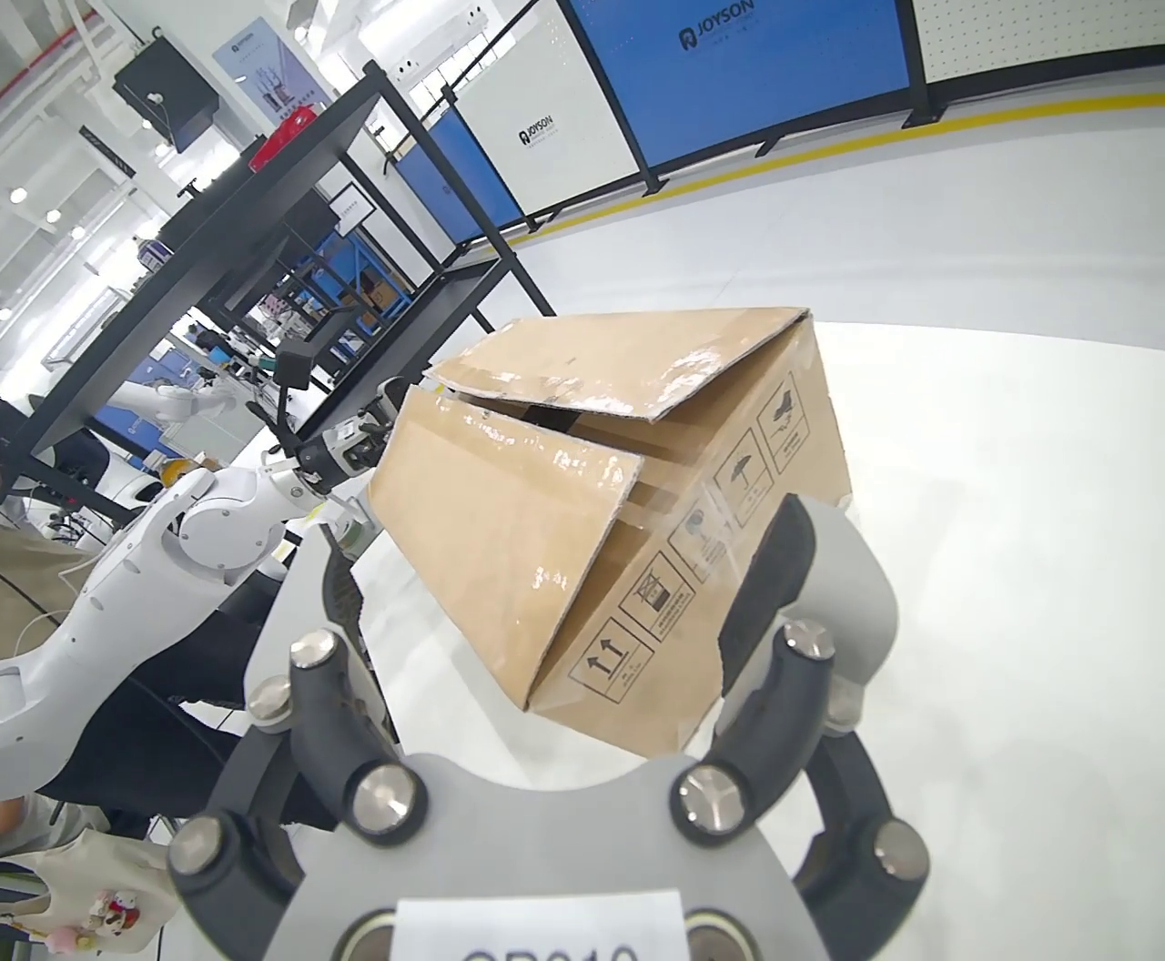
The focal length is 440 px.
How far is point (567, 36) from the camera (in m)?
2.182
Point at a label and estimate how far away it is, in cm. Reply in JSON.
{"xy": [601, 925], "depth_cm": 4.5}
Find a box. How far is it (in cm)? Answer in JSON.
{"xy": [588, 551], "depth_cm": 18.6}
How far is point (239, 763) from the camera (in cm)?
7.4
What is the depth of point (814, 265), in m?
1.468
